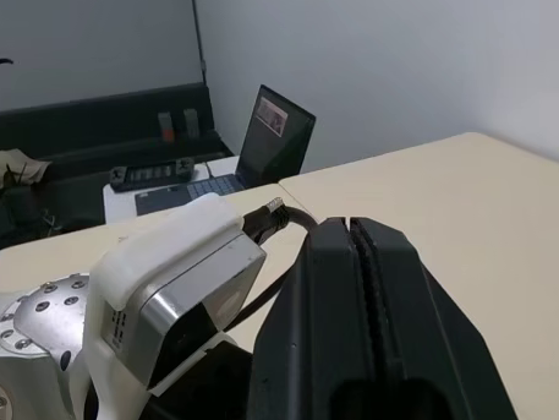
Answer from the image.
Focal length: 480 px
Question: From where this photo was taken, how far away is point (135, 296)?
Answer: 12.3 cm.

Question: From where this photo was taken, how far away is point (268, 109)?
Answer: 101.1 cm.

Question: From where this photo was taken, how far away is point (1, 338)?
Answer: 21.2 cm.

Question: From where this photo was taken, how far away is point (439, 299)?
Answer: 7.2 cm.

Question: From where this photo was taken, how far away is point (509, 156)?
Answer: 74.5 cm.

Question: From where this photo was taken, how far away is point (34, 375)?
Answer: 20.6 cm.

